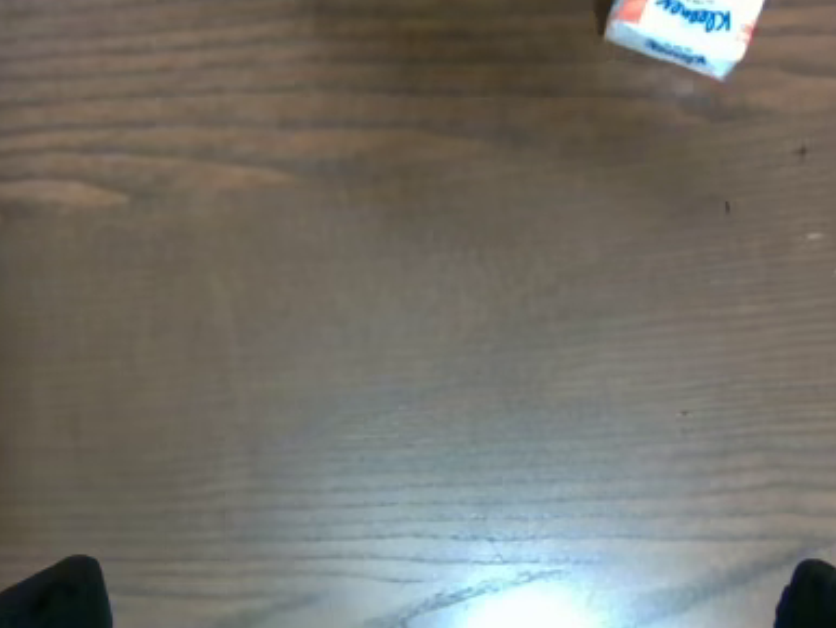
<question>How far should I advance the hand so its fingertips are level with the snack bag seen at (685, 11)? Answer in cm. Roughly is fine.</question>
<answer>approximately 23 cm</answer>
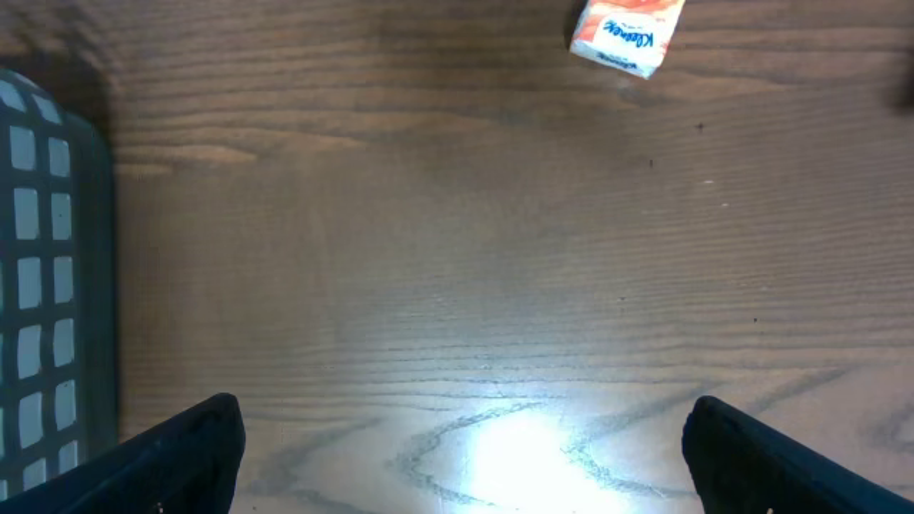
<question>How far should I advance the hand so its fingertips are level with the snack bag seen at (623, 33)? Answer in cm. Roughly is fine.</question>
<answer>approximately 23 cm</answer>
